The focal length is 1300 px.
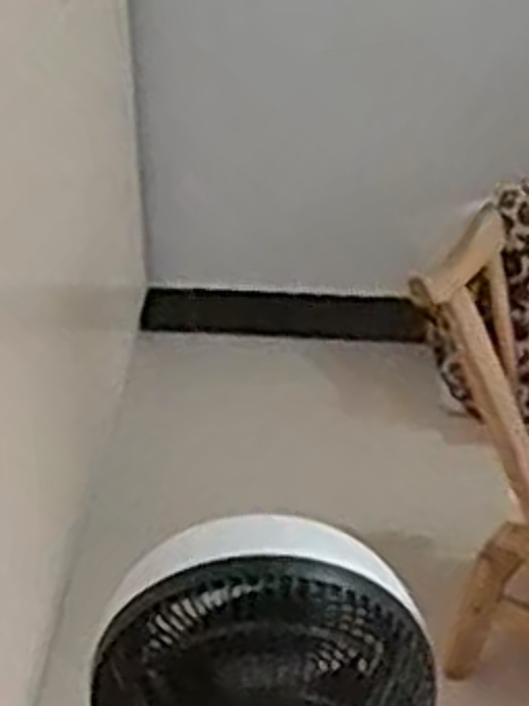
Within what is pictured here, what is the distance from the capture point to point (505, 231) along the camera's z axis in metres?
1.631

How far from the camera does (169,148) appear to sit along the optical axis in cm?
232.3

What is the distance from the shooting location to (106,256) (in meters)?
2.330

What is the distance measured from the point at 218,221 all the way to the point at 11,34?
72.9cm

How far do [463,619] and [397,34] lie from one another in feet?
3.454

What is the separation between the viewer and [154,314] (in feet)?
8.019

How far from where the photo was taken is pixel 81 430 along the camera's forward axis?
6.787 feet

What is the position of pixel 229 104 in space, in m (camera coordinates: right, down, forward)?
(-0.063, -0.419, 2.310)

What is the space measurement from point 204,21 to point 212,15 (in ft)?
0.074

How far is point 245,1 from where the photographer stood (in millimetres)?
2293

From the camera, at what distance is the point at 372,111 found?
2333 mm

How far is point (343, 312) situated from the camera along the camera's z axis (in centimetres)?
243.7

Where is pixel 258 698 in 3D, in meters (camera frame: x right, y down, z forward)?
(-0.004, 0.231, 0.854)

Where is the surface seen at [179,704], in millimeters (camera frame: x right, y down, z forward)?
(-57, 236, 853)

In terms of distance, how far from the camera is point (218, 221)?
2.391 metres
